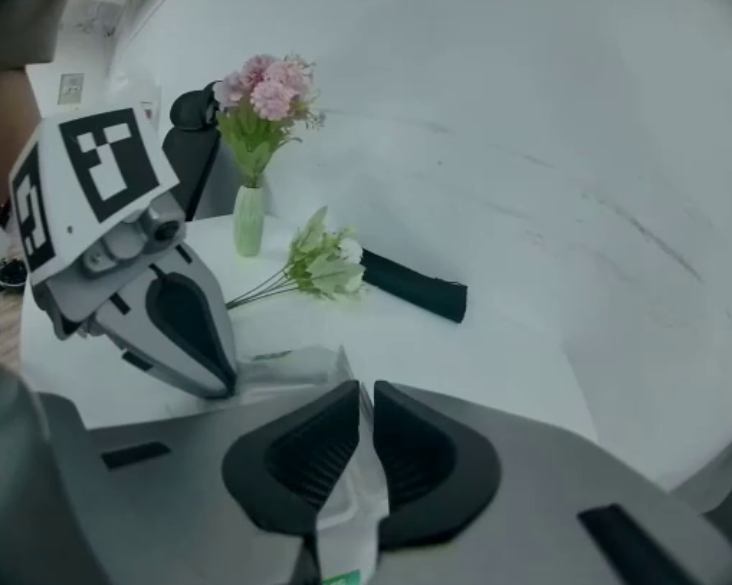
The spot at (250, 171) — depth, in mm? 259 mm
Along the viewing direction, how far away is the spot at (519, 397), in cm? 24.8 cm
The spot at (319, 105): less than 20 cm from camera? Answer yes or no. no
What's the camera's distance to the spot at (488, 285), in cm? 40.7 cm
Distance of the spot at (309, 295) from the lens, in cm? 32.9 cm
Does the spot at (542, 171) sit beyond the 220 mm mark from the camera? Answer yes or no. yes
